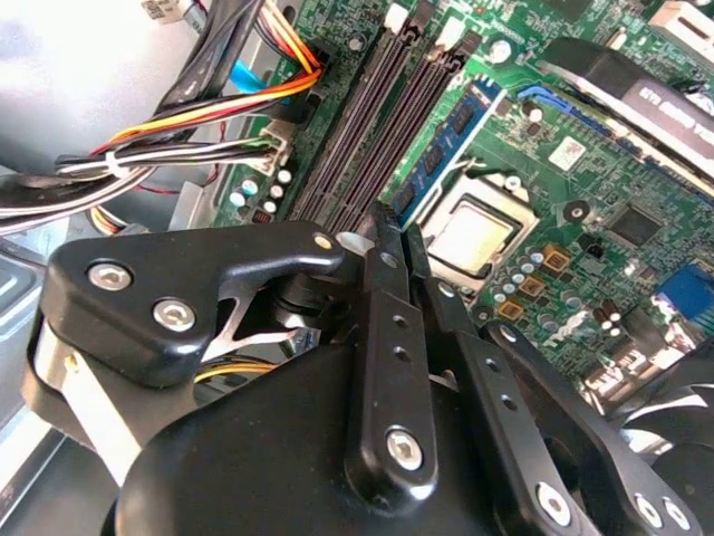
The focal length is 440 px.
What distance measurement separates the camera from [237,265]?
0.094 metres

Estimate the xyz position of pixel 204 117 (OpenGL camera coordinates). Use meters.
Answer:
(-0.052, 0.051, -0.153)

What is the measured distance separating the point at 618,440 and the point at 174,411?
91 millimetres

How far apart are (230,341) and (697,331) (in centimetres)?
22.4

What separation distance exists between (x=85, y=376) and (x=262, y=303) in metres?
0.048

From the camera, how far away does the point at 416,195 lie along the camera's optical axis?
16.4 cm

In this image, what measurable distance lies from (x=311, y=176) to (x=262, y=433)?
154 millimetres

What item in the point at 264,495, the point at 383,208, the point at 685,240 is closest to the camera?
the point at 264,495

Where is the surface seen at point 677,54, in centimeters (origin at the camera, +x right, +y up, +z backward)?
(12.9, 8.4, -17.5)

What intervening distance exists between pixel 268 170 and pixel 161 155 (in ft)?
0.151

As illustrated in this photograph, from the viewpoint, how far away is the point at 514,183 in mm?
206

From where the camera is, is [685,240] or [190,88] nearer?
[190,88]

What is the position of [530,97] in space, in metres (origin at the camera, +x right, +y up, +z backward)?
(0.075, 0.071, -0.187)

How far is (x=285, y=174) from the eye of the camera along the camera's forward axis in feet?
0.667

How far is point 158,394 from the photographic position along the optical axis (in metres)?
0.072

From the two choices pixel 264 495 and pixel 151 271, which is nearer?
pixel 264 495

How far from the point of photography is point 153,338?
0.225 feet

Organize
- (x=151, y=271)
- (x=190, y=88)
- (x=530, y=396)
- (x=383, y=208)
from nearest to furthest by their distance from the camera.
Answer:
(x=151, y=271), (x=530, y=396), (x=190, y=88), (x=383, y=208)

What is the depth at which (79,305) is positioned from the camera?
0.224ft

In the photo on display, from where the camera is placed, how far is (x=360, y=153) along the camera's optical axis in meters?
0.202

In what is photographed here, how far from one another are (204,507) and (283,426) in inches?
0.69

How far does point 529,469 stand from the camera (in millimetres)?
71

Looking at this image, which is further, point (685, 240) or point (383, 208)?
point (685, 240)
